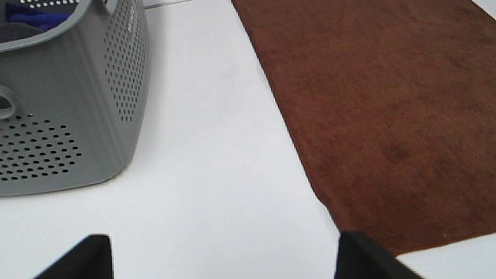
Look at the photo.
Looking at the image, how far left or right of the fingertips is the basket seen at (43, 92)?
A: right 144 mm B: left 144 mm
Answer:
B
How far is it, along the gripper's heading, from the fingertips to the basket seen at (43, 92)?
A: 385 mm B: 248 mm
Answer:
B
